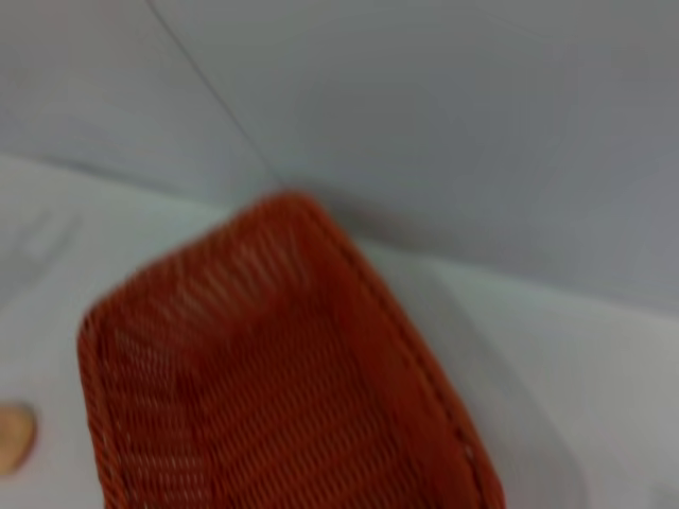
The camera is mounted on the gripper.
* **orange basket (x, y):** (277, 371)
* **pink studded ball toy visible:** False
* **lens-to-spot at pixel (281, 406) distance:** 48.9cm
